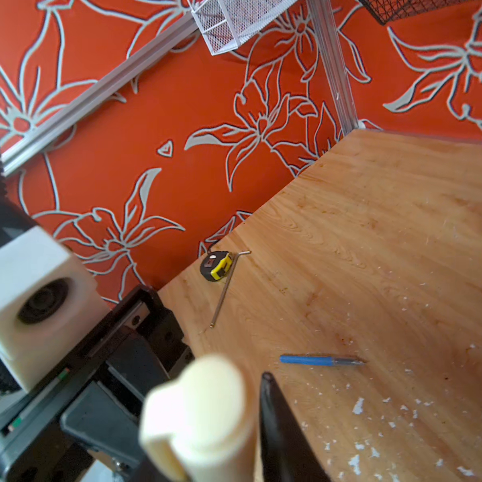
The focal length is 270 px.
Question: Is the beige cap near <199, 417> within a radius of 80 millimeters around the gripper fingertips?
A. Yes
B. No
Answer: A.

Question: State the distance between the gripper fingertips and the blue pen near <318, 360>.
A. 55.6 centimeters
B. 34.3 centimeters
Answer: B.

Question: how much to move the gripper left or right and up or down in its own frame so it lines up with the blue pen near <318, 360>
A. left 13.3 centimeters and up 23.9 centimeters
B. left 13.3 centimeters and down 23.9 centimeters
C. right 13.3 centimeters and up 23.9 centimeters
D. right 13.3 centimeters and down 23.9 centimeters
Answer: D.

